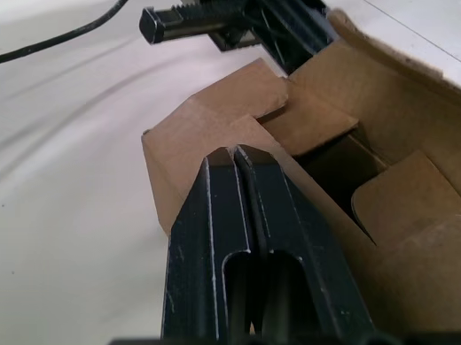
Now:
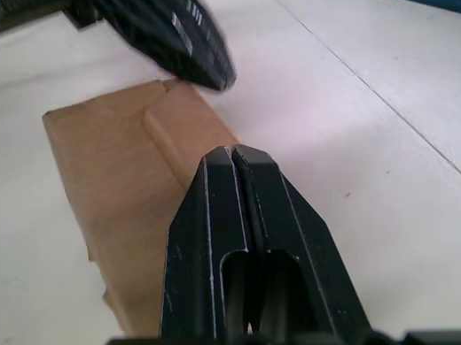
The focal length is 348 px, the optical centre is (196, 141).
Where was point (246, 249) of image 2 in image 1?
on the gripper
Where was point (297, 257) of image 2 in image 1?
on the gripper
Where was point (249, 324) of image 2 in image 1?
on the gripper
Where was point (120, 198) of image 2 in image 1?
hidden
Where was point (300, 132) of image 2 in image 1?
hidden
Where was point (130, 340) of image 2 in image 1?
on the gripper
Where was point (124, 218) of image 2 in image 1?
hidden
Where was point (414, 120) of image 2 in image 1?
out of view
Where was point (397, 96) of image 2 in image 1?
out of view
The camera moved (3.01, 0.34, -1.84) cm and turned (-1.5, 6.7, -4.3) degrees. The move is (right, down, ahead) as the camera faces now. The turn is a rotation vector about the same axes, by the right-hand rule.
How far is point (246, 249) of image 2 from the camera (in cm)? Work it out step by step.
Match in image 1: it moves with the camera, so can't triangulate
Depth: about 6.0 cm
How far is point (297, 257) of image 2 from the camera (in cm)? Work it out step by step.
Match in image 1: it moves with the camera, so can't triangulate
Depth: about 5.8 cm
